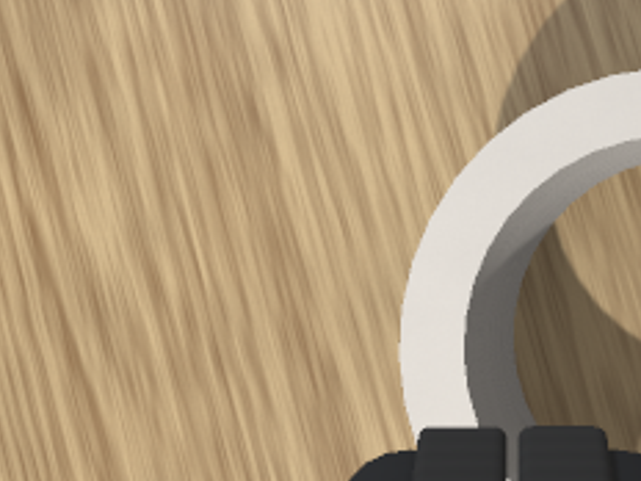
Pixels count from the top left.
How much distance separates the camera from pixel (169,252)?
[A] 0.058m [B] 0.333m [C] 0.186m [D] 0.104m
B
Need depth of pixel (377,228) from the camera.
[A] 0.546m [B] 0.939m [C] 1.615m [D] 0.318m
D
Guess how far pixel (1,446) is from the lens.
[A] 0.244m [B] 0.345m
B
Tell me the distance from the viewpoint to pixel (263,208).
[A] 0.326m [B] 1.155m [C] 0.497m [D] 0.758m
A
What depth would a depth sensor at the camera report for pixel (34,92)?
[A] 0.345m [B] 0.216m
A
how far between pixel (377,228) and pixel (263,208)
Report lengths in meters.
0.027m
